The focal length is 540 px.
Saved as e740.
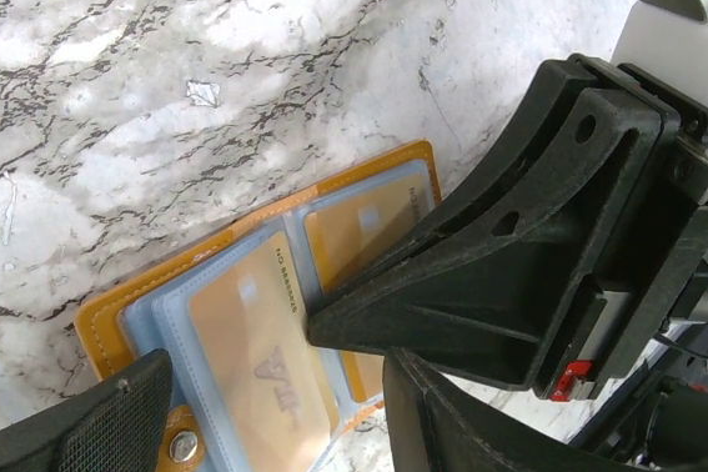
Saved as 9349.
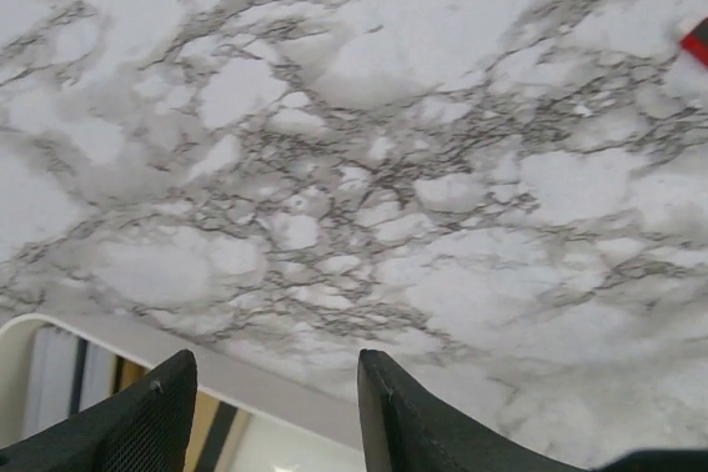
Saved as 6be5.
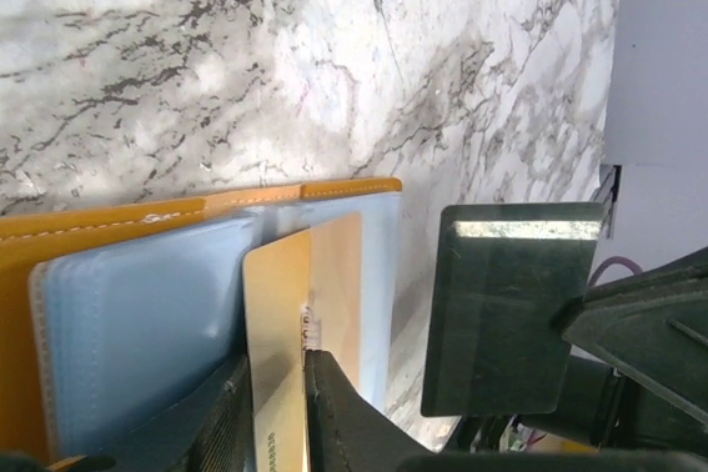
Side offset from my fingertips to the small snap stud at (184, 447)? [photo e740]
left: 2.8 centimeters
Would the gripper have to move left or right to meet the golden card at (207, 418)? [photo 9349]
left
